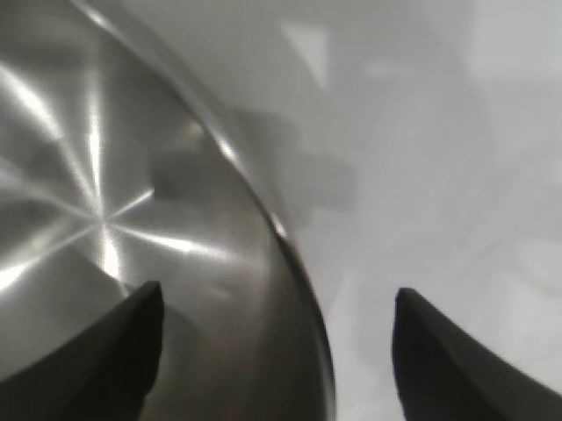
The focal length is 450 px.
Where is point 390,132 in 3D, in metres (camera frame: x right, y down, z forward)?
(0.041, -0.026, 0.173)

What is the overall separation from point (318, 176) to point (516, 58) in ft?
0.268

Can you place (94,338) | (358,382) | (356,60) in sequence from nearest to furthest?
(94,338) → (356,60) → (358,382)

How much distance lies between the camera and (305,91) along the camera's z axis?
174 millimetres

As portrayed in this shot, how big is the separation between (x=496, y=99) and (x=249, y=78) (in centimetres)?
9.1

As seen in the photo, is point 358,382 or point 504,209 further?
point 358,382

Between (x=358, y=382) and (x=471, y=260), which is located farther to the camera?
(x=358, y=382)

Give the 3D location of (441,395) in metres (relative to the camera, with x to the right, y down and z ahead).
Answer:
(0.032, 0.040, 0.094)

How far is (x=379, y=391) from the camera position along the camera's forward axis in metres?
0.216

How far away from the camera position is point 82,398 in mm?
74

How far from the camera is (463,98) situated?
164mm

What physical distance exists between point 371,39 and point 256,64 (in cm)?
4.4

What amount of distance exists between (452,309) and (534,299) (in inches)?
1.24

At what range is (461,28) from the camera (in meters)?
0.157

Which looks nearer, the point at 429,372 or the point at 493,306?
the point at 429,372

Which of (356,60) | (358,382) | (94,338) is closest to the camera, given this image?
(94,338)

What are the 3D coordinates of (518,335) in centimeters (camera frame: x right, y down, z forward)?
(9.9, 5.7, 19.1)

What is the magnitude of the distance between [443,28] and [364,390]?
163 mm

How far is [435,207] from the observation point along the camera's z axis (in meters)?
0.179

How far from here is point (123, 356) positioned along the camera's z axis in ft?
0.307

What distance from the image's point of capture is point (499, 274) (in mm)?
183

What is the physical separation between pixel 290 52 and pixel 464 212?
92 mm

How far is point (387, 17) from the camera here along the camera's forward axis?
0.526 ft
